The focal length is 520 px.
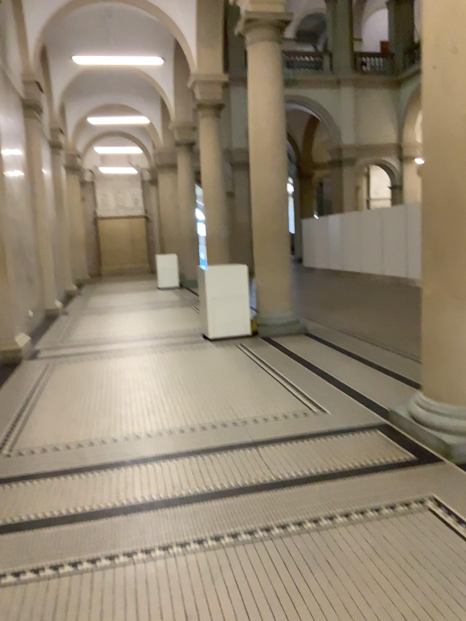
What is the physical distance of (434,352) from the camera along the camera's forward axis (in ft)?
10.7

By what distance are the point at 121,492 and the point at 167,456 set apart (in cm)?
51

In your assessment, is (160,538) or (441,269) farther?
(441,269)

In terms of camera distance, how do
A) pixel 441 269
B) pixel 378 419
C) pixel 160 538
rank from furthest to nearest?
pixel 378 419 → pixel 441 269 → pixel 160 538

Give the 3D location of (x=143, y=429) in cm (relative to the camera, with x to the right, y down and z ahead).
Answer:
(-68, 91, 392)

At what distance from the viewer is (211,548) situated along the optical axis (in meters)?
2.35

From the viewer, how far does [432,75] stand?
3.15m

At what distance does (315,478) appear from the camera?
9.69ft

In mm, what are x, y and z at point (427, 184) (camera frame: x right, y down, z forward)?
(1173, -755, 3162)

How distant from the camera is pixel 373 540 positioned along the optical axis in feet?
7.61

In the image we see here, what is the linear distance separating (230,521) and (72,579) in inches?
29.9

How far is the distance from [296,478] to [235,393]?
5.38 feet

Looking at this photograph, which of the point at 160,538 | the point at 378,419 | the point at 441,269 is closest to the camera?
the point at 160,538

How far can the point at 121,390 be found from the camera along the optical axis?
15.7ft

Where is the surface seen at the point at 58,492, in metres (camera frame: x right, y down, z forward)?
(-1.00, 1.05, 2.97)

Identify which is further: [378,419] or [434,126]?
[378,419]

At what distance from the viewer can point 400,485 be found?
9.25 feet

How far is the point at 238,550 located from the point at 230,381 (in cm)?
259

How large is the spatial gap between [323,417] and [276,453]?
709mm

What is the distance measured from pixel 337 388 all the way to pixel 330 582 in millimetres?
2489

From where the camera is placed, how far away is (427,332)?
3.29m

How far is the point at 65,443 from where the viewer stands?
372cm
